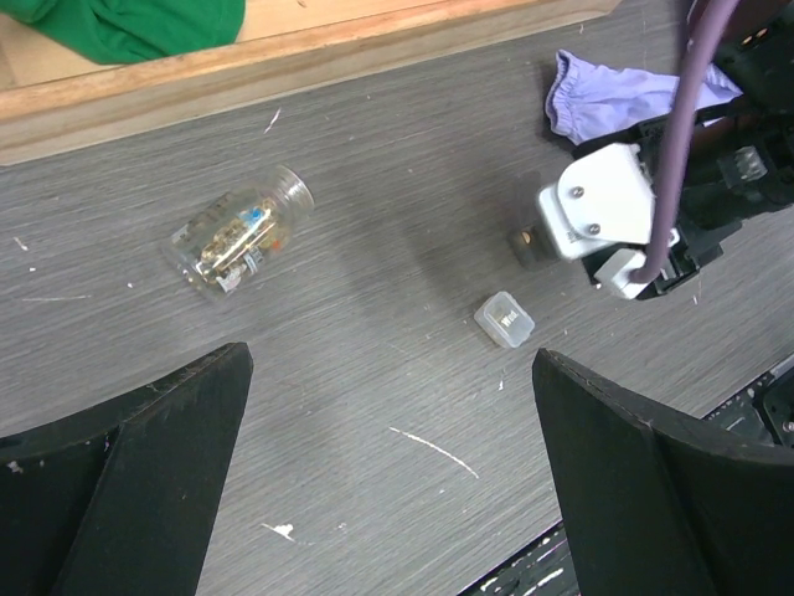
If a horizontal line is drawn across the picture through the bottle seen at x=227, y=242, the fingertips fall below it.
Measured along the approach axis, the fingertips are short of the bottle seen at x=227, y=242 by 13.0 cm.
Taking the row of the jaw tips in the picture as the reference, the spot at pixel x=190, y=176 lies above it.
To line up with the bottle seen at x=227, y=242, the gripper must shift left.
